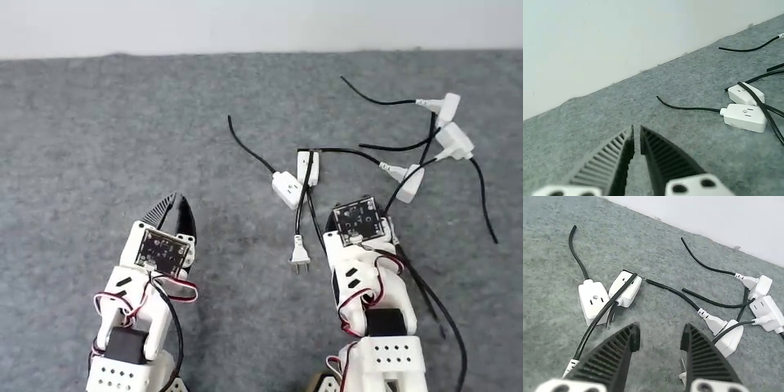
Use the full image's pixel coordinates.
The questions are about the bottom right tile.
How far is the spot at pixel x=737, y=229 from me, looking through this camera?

Around 40.2 cm.

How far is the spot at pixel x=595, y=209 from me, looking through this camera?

Around 35.7 cm.

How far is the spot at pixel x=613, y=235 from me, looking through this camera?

Around 32.5 cm.

